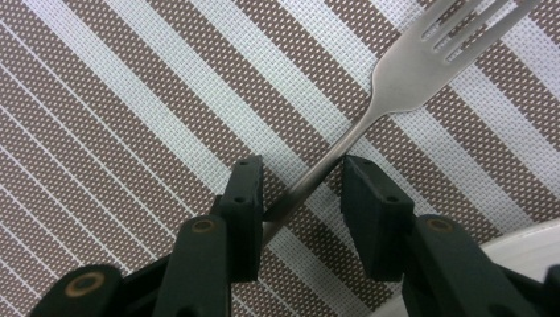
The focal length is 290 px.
(1) At what distance from the camera does the surface at (538, 17) appear? Report lengths in m.
Solution: 0.100
(2) How far is the surface at (116, 149) from the surface at (239, 68)? Report lengths in m.
Solution: 0.060
(3) how far is the surface at (521, 16) from the surface at (38, 245) in real life
Report lengths in m.
Solution: 0.208
(4) What depth would a depth sensor at the camera report for the surface at (116, 149)? Report lengths in m.
Solution: 0.115
(5) Assess if the surface at (239, 68) is at a larger distance from the camera than the surface at (201, 267). (yes/no)
Solution: yes
(6) Where along the depth axis is the surface at (521, 16), counting from the camera? Report lengths in m.
Solution: 0.100
(7) What's the distance from my viewpoint to the surface at (38, 245)? Report lengths in m.
Solution: 0.122
(8) How far away does the surface at (271, 152) sit from the point where this was shot? Report lengths in m.
Solution: 0.111
